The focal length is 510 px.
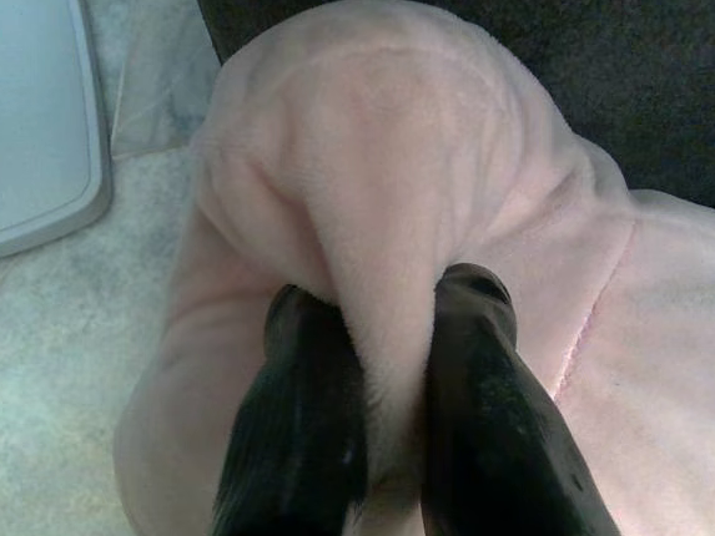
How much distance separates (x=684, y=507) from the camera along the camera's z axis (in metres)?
0.101

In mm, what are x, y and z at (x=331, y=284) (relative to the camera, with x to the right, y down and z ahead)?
(-3, 2, 65)

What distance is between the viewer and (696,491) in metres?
0.102

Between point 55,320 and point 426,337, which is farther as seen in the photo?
point 55,320

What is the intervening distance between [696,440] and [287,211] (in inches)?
3.88

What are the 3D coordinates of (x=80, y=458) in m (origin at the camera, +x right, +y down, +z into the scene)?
(-0.175, 0.120, 0.310)

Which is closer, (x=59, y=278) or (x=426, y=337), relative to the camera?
(x=426, y=337)

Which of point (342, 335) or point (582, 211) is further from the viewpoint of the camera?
point (582, 211)

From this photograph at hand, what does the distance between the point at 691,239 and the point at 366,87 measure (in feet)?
0.318

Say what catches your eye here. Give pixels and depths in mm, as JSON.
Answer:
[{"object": "pillow", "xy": [378, 178], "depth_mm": 64}]

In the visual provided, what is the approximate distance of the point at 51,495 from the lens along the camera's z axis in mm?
302

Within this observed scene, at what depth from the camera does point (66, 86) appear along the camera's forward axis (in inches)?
13.25

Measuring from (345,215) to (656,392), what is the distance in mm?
86

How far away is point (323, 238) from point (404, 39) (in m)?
0.030

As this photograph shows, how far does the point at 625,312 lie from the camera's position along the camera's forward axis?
107 mm

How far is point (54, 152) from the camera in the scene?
31.8cm

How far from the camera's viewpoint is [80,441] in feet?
1.026

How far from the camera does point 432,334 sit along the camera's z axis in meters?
0.063
